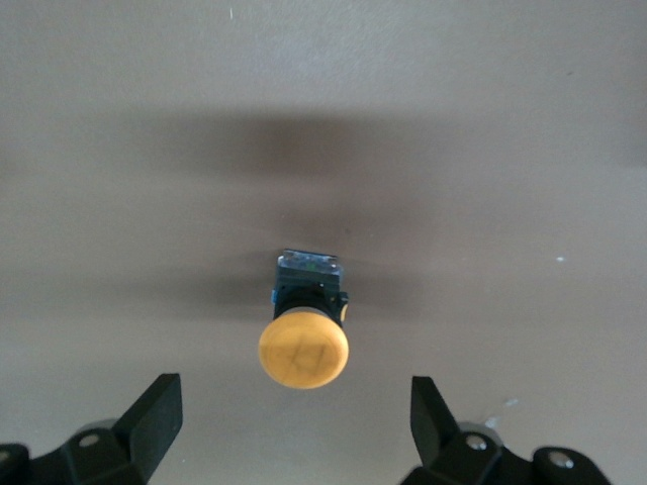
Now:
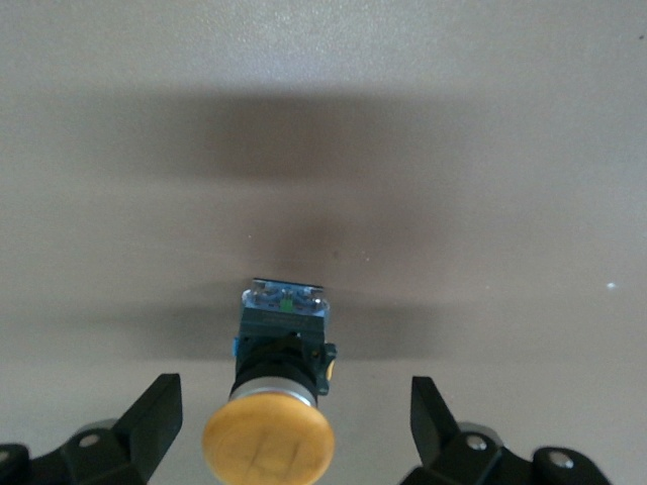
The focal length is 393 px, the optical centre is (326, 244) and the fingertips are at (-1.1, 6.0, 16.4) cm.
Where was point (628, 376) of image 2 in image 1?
[578, 334]
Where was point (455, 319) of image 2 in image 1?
[439, 284]
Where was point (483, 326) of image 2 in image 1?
[461, 290]
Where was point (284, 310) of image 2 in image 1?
[309, 270]
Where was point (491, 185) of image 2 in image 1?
[464, 180]
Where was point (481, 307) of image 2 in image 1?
[459, 275]
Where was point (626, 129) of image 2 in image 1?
[564, 139]
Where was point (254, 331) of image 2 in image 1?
[288, 282]
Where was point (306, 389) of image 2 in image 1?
[328, 316]
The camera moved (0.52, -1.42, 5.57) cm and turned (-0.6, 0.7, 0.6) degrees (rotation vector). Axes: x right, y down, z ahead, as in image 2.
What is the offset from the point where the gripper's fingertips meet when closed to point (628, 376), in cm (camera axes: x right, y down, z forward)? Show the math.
Same point in image 1: (578, 334)
Lens distortion: small
Corrected for the turn = (578, 334) rotated by (0.6, -0.7, -0.6) degrees = (572, 326)
Disparity in x = 572 - 628 = -56 px
Pixels from centre = 572 - 326 = 246 px
Depth = (focal length * move right - pixels from centre * move ahead) / disparity = (393 * 0.52 - 246 * 5.57) / (-56) = (204.36 - 1370.22) / (-56) = -1165.86 / (-56) = 20.8 cm
Right of the camera ≈ 16.2 cm
Down from the camera ≈ 7.1 cm
Offset = (right, down, depth) - fingertips = (16.2, 7.1, 20.8) - (-1.1, 6.0, 16.4) = (17.3, 1.1, 4.4) cm
Would the fingertips close on that exact spot? no
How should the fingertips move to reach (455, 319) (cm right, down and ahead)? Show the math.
Same point in image 1: (439, 284)
Lens distortion: small
Corrected for the turn = (439, 284) rotated by (0.6, -0.7, -0.6) degrees = (434, 279)
Disparity in y = 279 - 319 = -40 px
Pixels from centre = 279 - 244 = 35 px
Depth = (focal length * move down - pixels from centre * move ahead) / disparity = (393 * (-1.42) - 35 * 5.57) / (-40) = (-558.06 - 194.95) / (-40) = -753.01 / (-40) = 18.8 cm
Right of the camera = (x - centre x) * depth / focal length = (455 - 326) * 18.8 / 393 = 6.2 cm
Down from the camera = (y - centre y) * depth / focal length = (319 - 244) * 18.8 / 393 = 3.6 cm
Offset = (right, down, depth) - fingertips = (6.2, 3.6, 18.8) - (-1.1, 6.0, 16.4) = (7.3, -2.4, 2.4) cm
Would the fingertips close on that exact spot? no
